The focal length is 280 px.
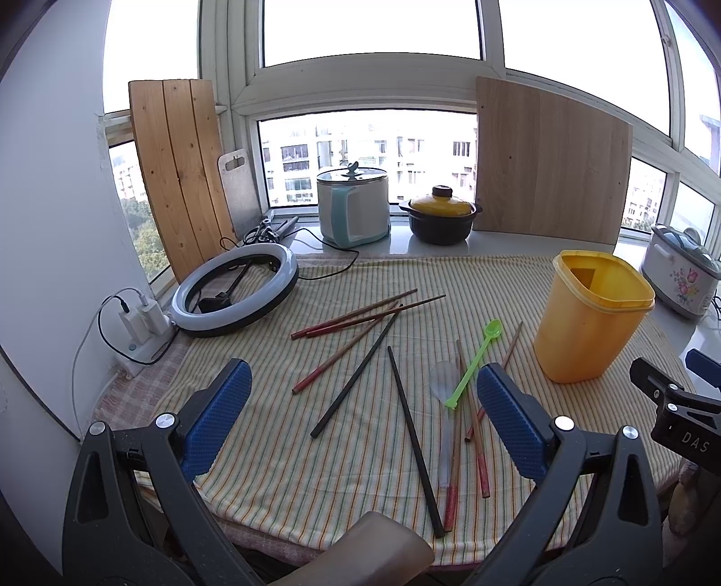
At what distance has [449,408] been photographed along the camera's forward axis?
0.275m

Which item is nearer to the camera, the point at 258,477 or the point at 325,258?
the point at 258,477

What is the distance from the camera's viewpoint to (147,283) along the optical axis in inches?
15.86

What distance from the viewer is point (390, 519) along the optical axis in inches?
6.93

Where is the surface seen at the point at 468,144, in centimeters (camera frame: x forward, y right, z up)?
(66.4, 30.0, 39.3)

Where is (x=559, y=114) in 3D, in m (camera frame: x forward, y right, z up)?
(0.483, 0.519, 0.447)

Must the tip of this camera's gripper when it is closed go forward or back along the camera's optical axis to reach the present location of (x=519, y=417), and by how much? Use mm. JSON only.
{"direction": "back", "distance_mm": 60}

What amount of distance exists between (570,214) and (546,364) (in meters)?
0.577

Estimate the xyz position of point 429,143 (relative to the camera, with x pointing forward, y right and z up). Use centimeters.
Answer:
(68.1, 18.9, 39.3)

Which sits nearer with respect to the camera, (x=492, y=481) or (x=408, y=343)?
(x=492, y=481)

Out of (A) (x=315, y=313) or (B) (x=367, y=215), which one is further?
(B) (x=367, y=215)

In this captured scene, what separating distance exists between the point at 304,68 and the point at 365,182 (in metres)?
0.373

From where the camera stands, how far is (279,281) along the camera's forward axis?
413mm

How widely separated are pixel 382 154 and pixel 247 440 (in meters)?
0.732

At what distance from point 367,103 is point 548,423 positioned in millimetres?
742

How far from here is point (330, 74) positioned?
0.547m

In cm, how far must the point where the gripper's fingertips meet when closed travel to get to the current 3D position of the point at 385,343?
24.1

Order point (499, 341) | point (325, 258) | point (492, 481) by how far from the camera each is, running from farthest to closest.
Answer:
point (325, 258)
point (499, 341)
point (492, 481)

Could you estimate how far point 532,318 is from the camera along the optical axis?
1.262 feet

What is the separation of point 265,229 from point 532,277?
0.659 m

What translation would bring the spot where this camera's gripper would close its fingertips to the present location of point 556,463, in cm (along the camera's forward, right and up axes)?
(-8.4, 5.1, -1.1)

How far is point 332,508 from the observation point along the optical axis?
0.188m

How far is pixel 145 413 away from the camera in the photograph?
0.829 feet

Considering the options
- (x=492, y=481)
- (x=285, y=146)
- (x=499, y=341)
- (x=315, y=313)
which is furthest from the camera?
(x=285, y=146)

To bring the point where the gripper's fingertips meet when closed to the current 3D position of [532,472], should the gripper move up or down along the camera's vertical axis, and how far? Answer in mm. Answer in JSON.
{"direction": "down", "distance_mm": 20}

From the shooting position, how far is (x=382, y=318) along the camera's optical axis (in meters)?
0.408

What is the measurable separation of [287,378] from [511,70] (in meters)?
0.880
